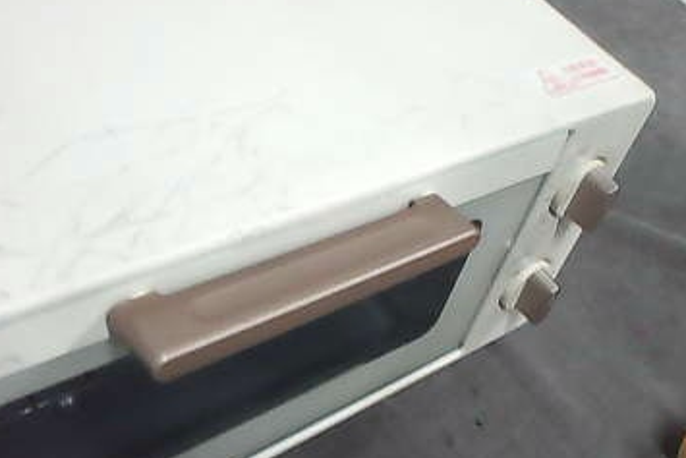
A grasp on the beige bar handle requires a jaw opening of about 1.0 in.
